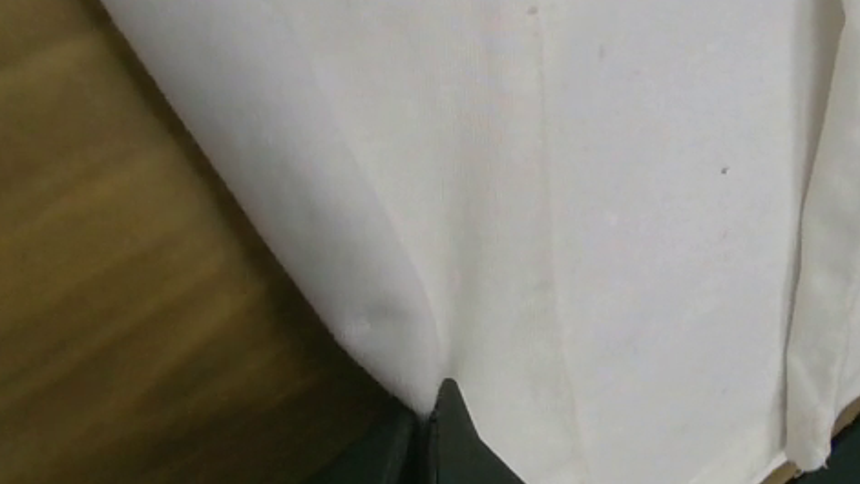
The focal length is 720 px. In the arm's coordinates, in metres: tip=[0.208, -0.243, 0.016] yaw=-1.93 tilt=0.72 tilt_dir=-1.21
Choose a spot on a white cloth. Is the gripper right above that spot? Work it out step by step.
White cloth: pixel (513, 97)
Where the gripper would land: (419, 388)
Error right in the picture ≈ 0.020 m
Error up in the picture ≈ 0.058 m
Picture right, in the arm's axes = (cos(yaw), sin(yaw)) = (cos(-1.93), sin(-1.93)) = (-0.352, -0.936)
Picture up, in the arm's axes = (-sin(yaw), cos(yaw)) = (0.936, -0.352)
Move = error right × picture right + error up × picture up = 0.020 × (-0.352, -0.936) + 0.058 × (0.936, -0.352) = (0.047, -0.039) m
Target = tip + move = (0.208, -0.243) + (0.047, -0.039) = (0.255, -0.282) m
Distance to move = √(0.047² + (-0.039)²) = 0.061 m
Lined up (within 0.02 m)? 0.061 ≥ 0.02, so no
